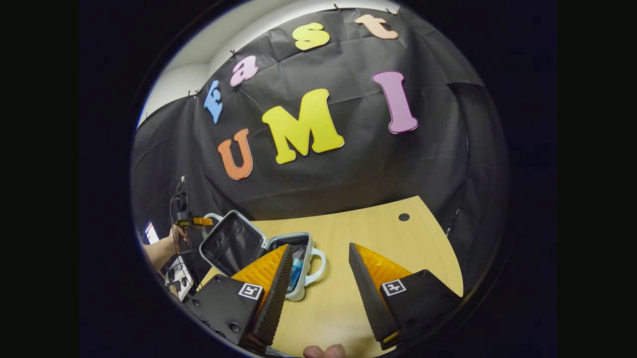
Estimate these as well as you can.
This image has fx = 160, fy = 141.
i need the depth for the little pale blue suitcase at <299, 244>
Use cm. about 67.8 cm
i need the depth for the spot at <412, 131>
Use cm. about 58.6 cm
i need the depth for the spot at <295, 206>
Use cm. about 90.8 cm
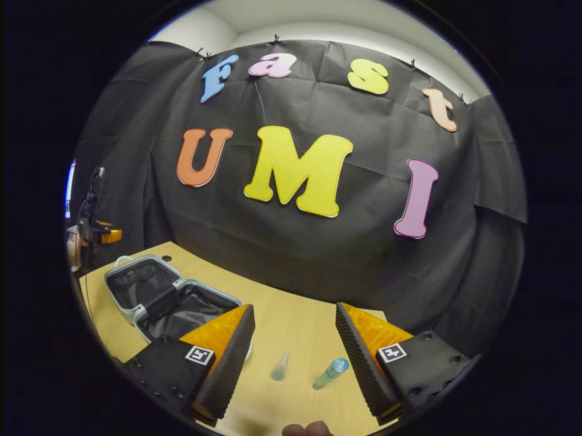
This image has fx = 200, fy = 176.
i need the depth for the spot at <207, 293>
Use cm. about 52.0 cm
i need the depth for the spot at <392, 229>
Use cm. about 62.1 cm
i need the depth for the wooden table at <294, 315>
Use cm. about 58.8 cm
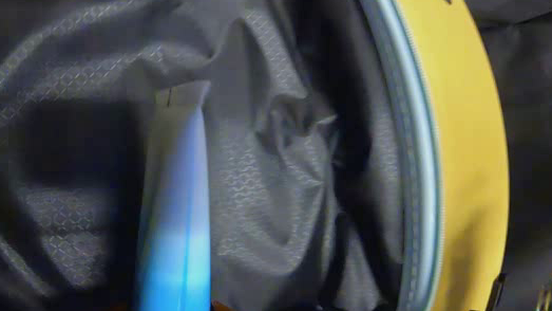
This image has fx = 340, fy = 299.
i need the depth for the blue-and-white tube at <177, 237>
Use cm. about 10.3 cm
i need the depth for the spot at <17, 275>
Use cm. about 9.9 cm
i need the depth for the spot at <214, 146>
Use cm. about 16.3 cm
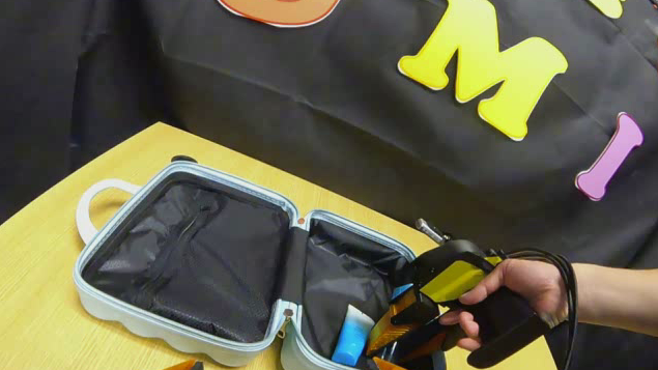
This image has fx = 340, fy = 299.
i need the depth for the spot at <53, 283>
Use cm. about 24.6 cm
i need the depth for the open suitcase at <245, 356>
Use cm. about 24.9 cm
i need the depth for the spot at <331, 38>
Use cm. about 59.0 cm
